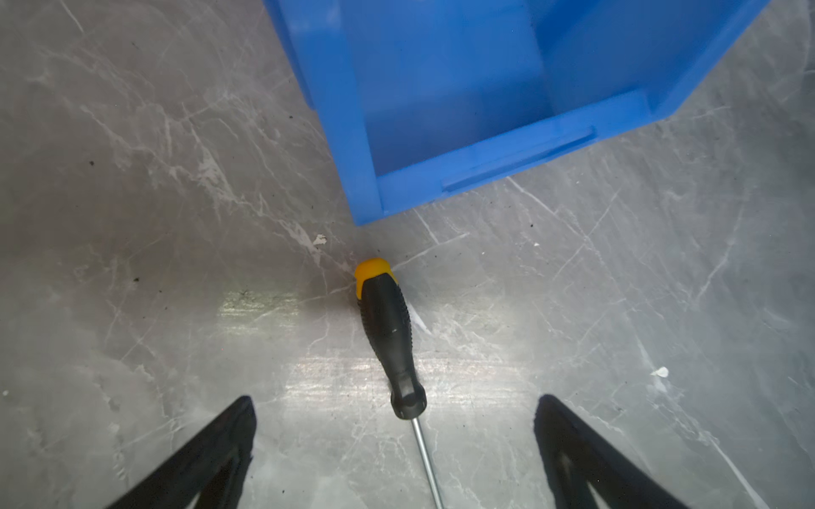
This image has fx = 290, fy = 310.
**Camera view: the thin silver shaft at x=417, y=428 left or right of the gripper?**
right

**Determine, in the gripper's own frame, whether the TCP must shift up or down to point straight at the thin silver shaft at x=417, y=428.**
down

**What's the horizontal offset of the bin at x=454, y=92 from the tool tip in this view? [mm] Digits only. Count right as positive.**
35

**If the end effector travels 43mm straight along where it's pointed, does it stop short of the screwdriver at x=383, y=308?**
yes

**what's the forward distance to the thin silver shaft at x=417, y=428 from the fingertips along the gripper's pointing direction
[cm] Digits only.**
5.3

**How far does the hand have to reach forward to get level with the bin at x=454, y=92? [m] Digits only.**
0.131

